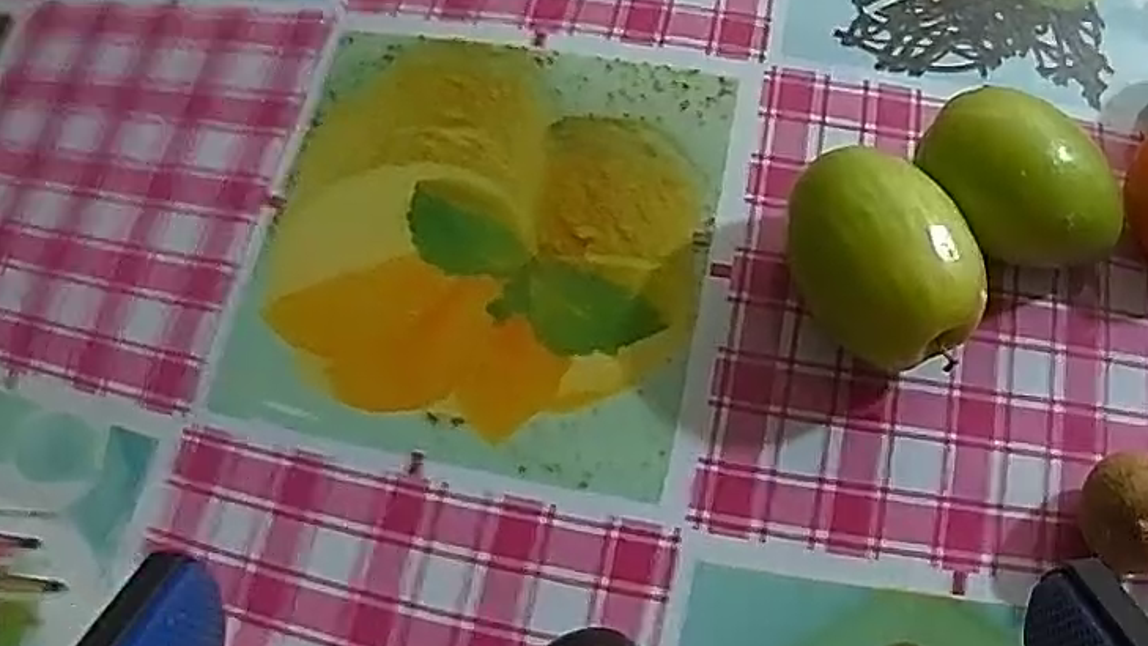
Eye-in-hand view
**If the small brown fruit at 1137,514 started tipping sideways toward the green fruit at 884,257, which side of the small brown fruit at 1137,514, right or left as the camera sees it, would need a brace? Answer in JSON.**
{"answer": "left"}

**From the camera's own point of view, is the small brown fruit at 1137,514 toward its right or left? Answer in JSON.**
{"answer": "right"}

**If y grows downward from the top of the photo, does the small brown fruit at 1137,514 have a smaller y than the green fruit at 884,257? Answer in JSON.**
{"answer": "no"}

